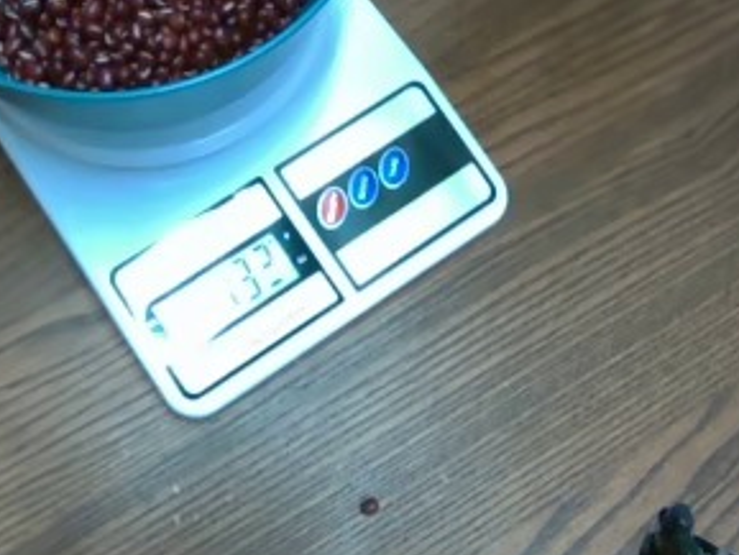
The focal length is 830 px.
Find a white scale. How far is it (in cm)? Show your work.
Pixel: (241, 244)
Opposite edges: (76, 259), (406, 44)
Apparent size = sqrt((406 - 76)^2 + (259 - 44)^2) = 394 px
Physical size: about 15.2 cm
Depth = focal length * physical size / apparent size = 830 * 15.2 / 394 = 32.0 cm
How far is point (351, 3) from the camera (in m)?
0.330
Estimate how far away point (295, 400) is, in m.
0.311
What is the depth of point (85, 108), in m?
0.243
